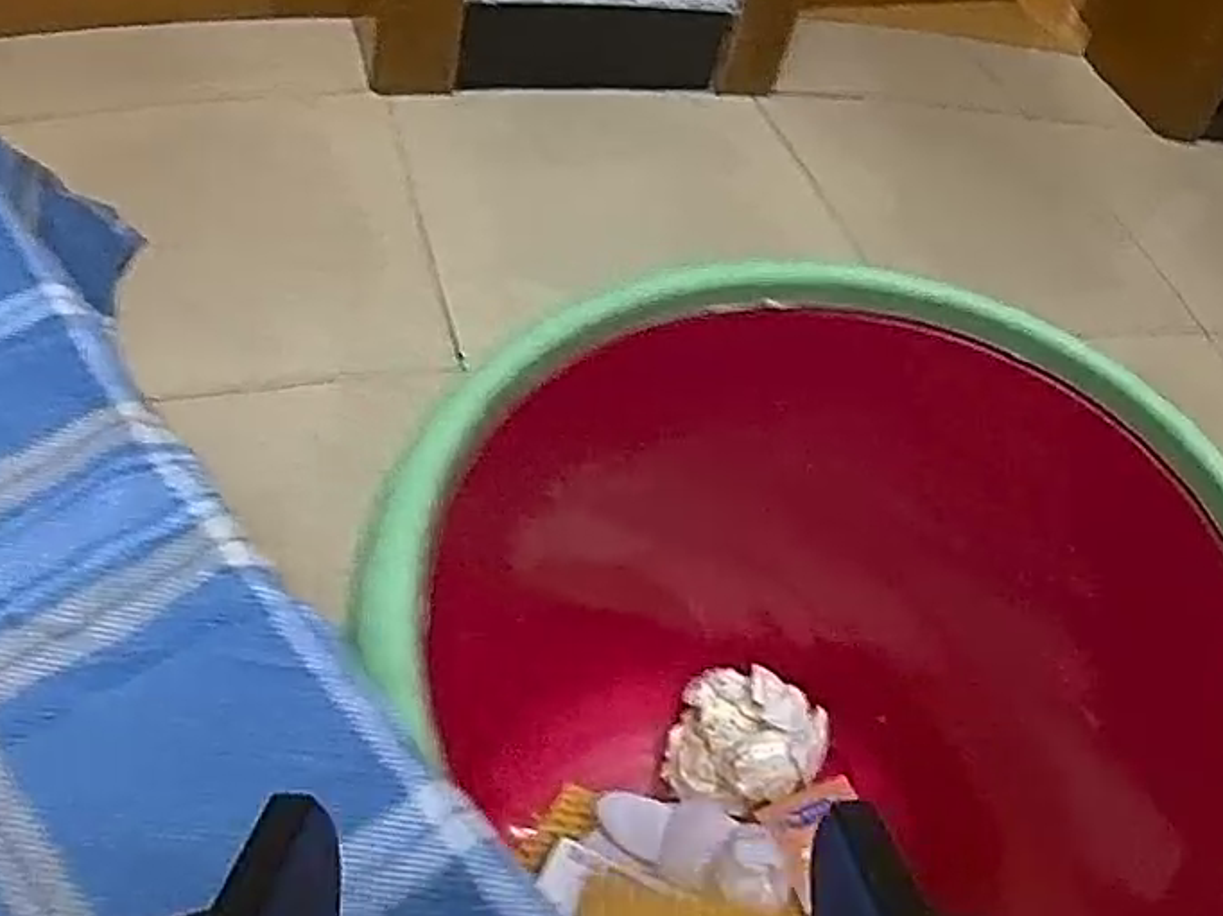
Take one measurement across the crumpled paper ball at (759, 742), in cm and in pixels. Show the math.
Actual span ≈ 6.5 cm
Opposite edges: (677, 716), (824, 763)
Span in pixels = √((824 - 677)² + (763 - 716)²) = 154 px
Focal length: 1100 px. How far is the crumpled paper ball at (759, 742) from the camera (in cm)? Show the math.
Depth = focal length · actual span / span in pixels = 1100 · 6.5 / 154 = 46.4 cm
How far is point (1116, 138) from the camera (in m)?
1.596
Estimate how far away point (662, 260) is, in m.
1.155
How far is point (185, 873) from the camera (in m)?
0.160
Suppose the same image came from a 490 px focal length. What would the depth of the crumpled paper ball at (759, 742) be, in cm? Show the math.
Depth = focal length · actual span / span in pixels = 490 · 6.5 / 154 = 20.7 cm
